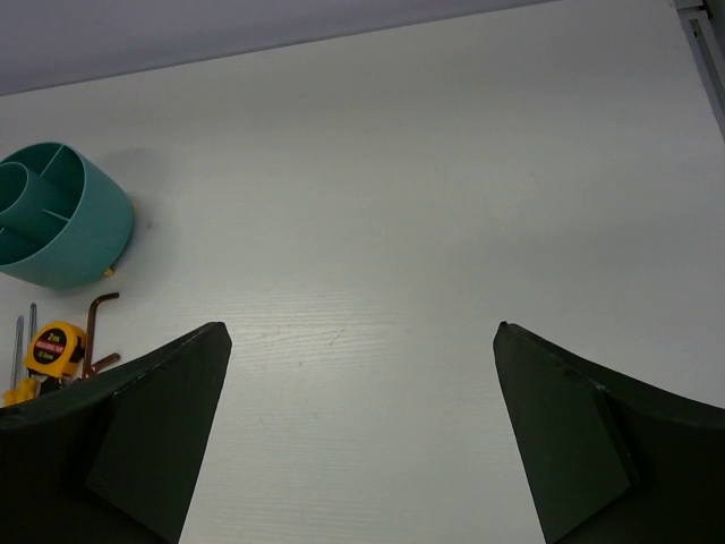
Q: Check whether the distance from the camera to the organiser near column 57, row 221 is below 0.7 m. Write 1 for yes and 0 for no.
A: 1
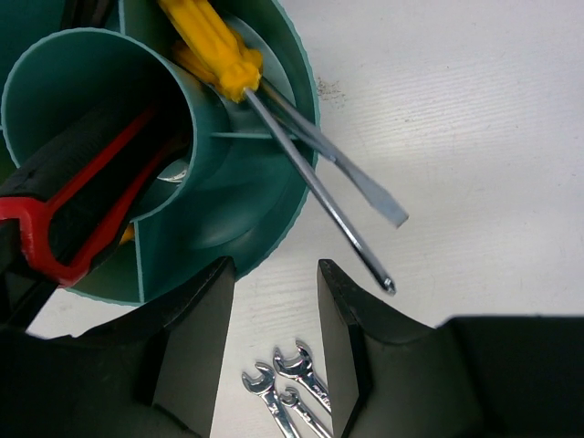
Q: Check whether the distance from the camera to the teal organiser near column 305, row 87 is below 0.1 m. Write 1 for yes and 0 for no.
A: 0
